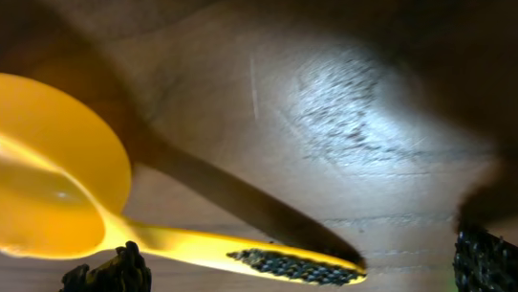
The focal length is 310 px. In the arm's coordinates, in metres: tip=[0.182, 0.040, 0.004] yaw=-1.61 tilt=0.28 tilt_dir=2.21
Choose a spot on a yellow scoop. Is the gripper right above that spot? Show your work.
Yellow scoop: at (58, 164)
Spot straight below the gripper: (302, 218)
Offset right in the picture ≈ -0.059 m
Offset up in the picture ≈ 0.035 m
Picture right, in the arm's axes = (cos(yaw), sin(yaw)) = (cos(-1.61), sin(-1.61)) = (-0.039, -0.999)
Picture up, in the arm's axes = (-sin(yaw), cos(yaw)) = (0.999, -0.039)
Move = offset right × picture right + offset up × picture up = -0.059 × (-0.039, -0.999) + 0.035 × (0.999, -0.039) = (0.037, 0.058) m
Goal = tip + move = (0.182, 0.040) + (0.037, 0.058) = (0.219, 0.098) m
Length of the move = √(0.037² + 0.058²) = 0.069 m
Lined up (within 0.02 m)? 0.069 ≥ 0.02, so no
